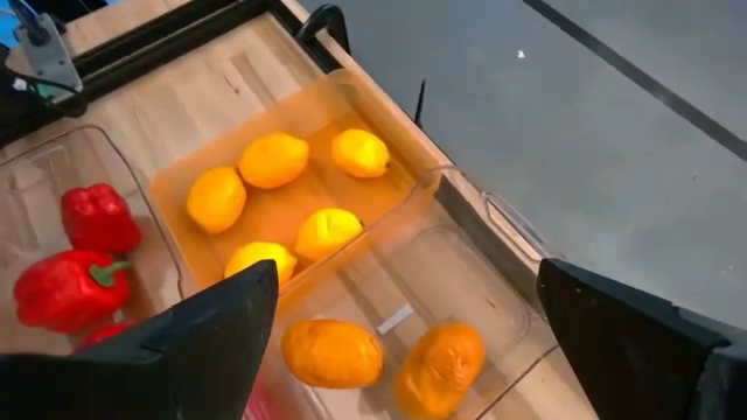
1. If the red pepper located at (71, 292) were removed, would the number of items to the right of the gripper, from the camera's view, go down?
No
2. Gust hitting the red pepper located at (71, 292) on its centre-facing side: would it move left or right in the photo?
Left
